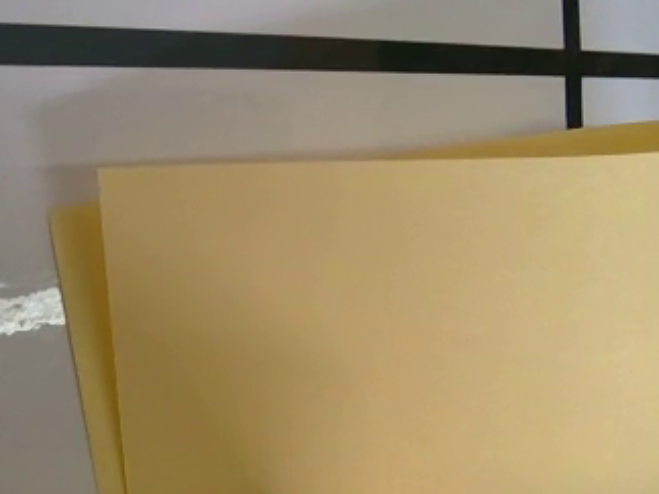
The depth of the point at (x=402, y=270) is 0.092 metres.
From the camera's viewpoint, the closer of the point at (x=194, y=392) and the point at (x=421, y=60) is the point at (x=194, y=392).
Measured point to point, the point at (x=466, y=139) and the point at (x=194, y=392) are 0.053 metres apart.
